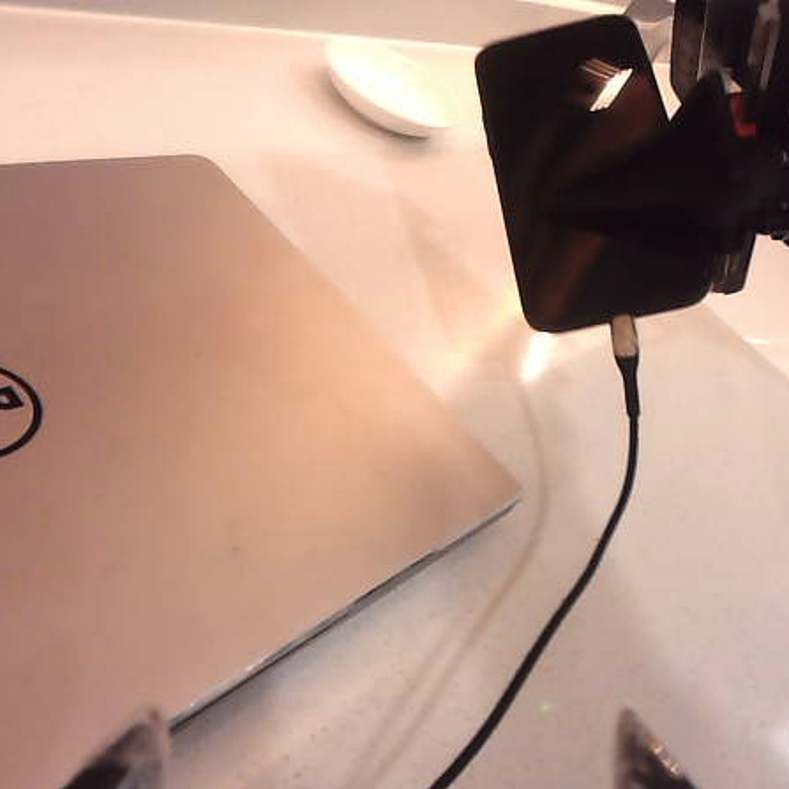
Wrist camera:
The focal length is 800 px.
The phone at x=546, y=133 lies roughly 303 millimetres from the fingertips.
The side of the gripper that the laptop at x=94, y=443 is on is the left.
The laptop at x=94, y=443 lies ahead of the gripper tips, along the gripper axis, by 152 millimetres.
